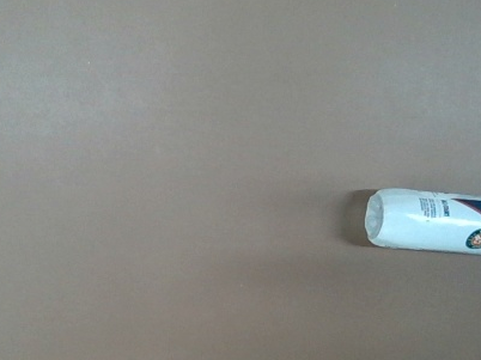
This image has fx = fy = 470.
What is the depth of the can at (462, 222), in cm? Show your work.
Physical size: about 7.0 cm
Edge pixels: (460, 252), (465, 195)
Apparent size = sqrt((465 - 460)^2 + (252 - 195)^2) = 57 px
Distance = focal length * physical size / apparent size = 470 * 7.0 / 57 = 57.7 cm
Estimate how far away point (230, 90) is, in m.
0.59
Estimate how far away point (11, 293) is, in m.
0.64
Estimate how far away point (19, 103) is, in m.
0.59
